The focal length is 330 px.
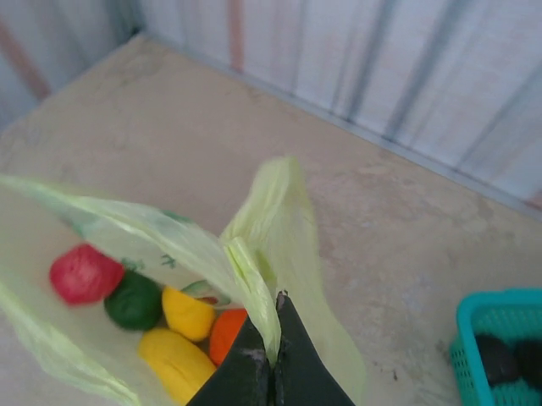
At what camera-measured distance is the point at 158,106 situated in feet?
2.076

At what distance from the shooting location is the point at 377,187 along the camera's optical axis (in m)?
0.549

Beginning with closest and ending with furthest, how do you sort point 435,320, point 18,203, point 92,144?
1. point 435,320
2. point 18,203
3. point 92,144

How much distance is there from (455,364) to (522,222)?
26.9 centimetres

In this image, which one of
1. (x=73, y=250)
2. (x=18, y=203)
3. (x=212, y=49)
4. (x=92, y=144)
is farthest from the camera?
(x=212, y=49)

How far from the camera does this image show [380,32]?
19.44 inches

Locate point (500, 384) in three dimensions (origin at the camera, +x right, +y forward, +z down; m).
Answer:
(0.259, 0.371, 0.206)

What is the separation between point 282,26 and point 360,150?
257 mm

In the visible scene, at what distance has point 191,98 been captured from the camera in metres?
0.646

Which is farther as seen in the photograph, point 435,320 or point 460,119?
point 460,119

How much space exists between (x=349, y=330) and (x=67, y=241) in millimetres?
417

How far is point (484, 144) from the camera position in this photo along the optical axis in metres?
0.529

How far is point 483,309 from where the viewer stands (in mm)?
362

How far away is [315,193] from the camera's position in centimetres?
54.1

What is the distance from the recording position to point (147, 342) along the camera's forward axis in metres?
0.378

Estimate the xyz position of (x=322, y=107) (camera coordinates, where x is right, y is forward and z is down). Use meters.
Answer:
(0.105, 0.660, -0.184)

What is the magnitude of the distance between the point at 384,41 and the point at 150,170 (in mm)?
422

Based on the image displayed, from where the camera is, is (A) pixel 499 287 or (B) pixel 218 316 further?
(A) pixel 499 287

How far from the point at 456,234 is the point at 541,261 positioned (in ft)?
0.404

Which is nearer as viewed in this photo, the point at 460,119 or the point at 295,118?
the point at 460,119

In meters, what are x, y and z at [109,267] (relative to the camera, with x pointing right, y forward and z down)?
(-0.179, 0.373, 0.075)

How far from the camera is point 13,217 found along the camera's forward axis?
502 millimetres

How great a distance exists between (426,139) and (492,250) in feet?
0.689
